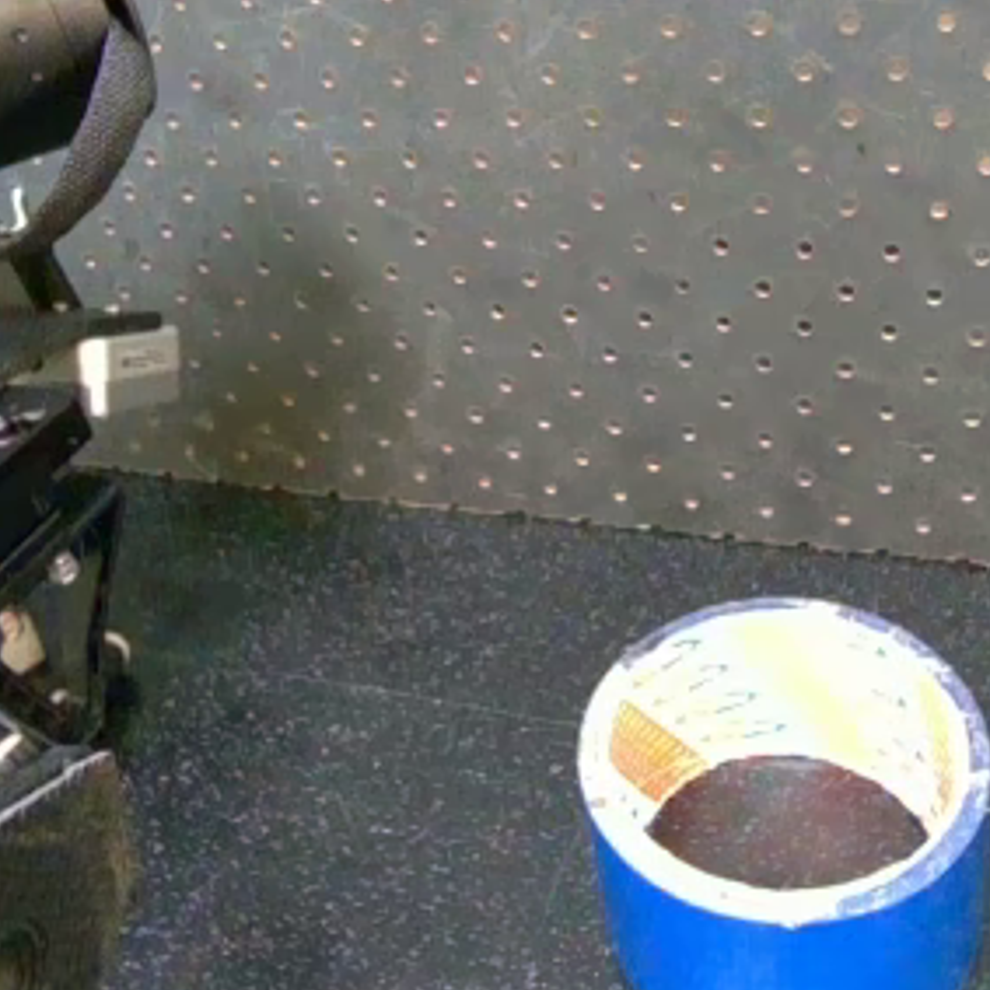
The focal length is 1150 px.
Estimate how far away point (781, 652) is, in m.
0.287
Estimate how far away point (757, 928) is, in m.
0.215
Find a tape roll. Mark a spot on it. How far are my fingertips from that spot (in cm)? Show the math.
Where the fingertips would meet: pixel (658, 765), depth ≈ 9.9 cm
Tape roll: pixel (774, 683), depth ≈ 29.3 cm
Forward = object depth - fingertip depth = 29.3 - 9.9 = 19.4 cm
Right of the fingertips ≈ 3.0 cm
Down from the fingertips ≈ 3.8 cm
Distance = √(forward² + right² + down²) = √(19.4² + 3.0² + 3.8²) = 20.0 cm
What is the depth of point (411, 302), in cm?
39.9
